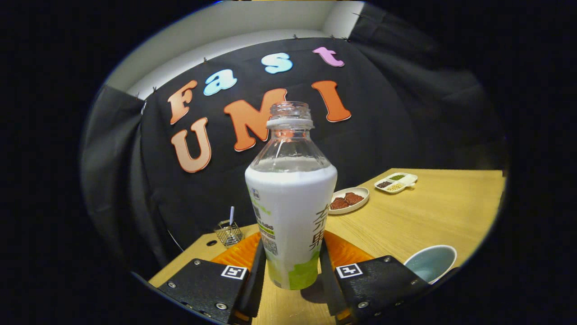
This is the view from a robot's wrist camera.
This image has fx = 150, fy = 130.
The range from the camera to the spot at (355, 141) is 69 cm.
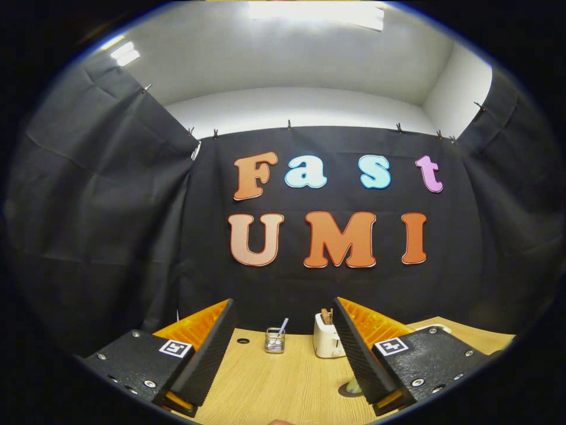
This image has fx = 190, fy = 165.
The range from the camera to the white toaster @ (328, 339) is 46 cm.
